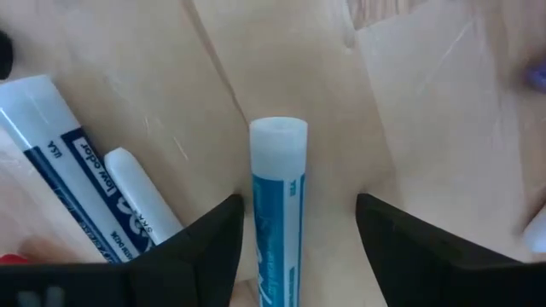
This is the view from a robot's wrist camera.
**Question:** Swinging the camera to the left, is the white marker at (159, 222) lost from view earlier or later than the middle of the current shot?
**Answer:** Later

**Question:** Viewed in portrait after a clockwise quarter-turn, does the white marker at (159, 222) lie toward the top or bottom?
**Answer:** Top

**Question:** Rotating the picture 90 degrees counterclockwise, which would sit farther right, the white marker at (159, 222) or the blue marker at (277, 132)?
**Answer:** The white marker

**Question:** Would a line sliding down from the top of the photo reach the blue marker at (277, 132) before the white marker at (159, 222)?
**Answer:** Yes

